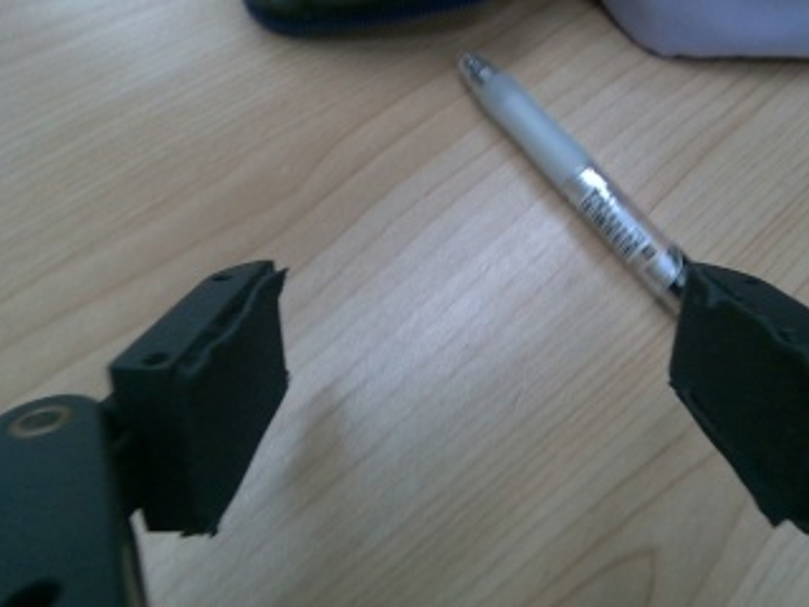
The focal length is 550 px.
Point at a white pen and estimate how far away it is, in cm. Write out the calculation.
Location: (648, 251)
Edges: (562, 191), (591, 162)
Apparent size = √((591 - 562)² + (191 - 162)²) = 41 px
Real size ≈ 1.0 cm
Distance from the camera = focal length · real size / apparent size = 550 · 1.0 / 41 = 13.4 cm
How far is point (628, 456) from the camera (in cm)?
12.4
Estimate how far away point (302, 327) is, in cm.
13.3
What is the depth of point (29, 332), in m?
0.129
